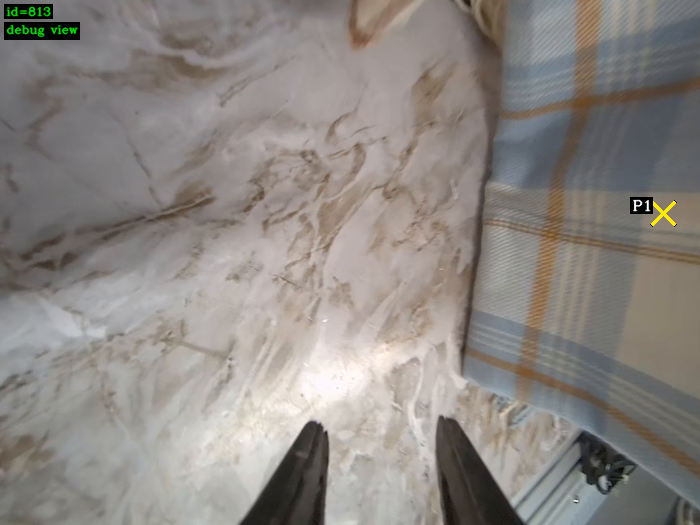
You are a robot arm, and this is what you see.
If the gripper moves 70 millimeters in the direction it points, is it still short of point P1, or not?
yes

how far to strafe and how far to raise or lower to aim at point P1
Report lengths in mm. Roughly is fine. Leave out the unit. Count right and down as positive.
(159, -32)

